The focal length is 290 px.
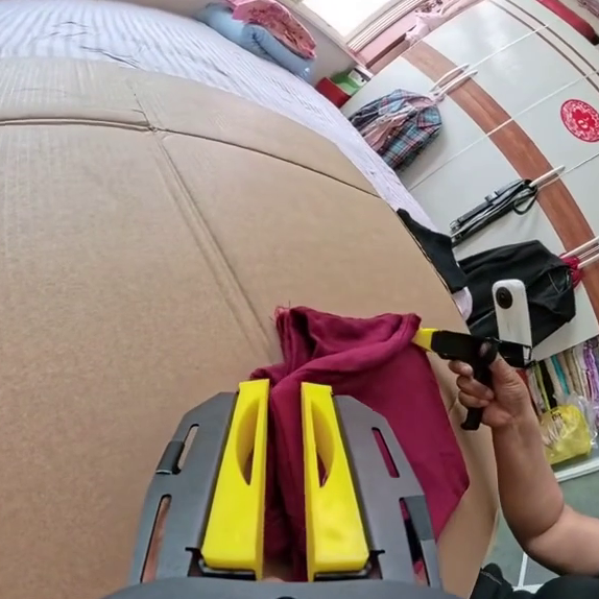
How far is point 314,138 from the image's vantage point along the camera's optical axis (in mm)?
877

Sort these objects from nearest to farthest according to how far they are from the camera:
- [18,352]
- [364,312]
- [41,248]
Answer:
[18,352] → [41,248] → [364,312]

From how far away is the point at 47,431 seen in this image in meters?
0.11

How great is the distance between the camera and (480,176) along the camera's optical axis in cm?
210.8

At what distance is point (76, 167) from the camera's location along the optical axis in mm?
237

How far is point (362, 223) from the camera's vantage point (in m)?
0.65

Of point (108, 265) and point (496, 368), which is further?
point (496, 368)

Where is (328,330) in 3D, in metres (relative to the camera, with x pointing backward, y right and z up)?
(-0.280, 0.027, -0.028)

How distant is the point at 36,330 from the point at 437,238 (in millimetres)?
1428

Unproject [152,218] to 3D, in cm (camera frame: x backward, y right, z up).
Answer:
(-26.2, -13.6, 8.4)

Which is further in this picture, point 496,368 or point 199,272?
point 496,368

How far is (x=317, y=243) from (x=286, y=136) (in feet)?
1.36

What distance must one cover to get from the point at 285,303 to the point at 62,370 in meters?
0.22

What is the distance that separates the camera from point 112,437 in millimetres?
135

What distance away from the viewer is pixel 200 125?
1.484 ft

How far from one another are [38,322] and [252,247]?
0.23 m

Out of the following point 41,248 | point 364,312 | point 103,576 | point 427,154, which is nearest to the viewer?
point 103,576

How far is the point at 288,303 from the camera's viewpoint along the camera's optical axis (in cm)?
31.8

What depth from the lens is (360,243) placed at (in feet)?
1.88

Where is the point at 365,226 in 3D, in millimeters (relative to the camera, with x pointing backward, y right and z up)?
(-655, 146, 165)

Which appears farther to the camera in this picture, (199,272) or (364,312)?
(364,312)

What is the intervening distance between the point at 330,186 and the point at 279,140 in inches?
6.10

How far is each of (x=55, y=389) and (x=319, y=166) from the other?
71.6 cm
